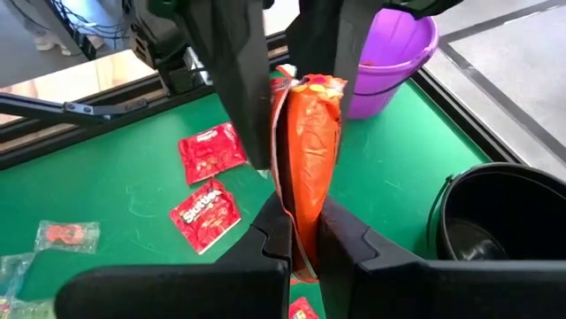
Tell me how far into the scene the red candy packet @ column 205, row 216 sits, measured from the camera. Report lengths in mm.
371 millimeters
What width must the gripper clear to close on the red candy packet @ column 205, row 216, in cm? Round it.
8 centimeters
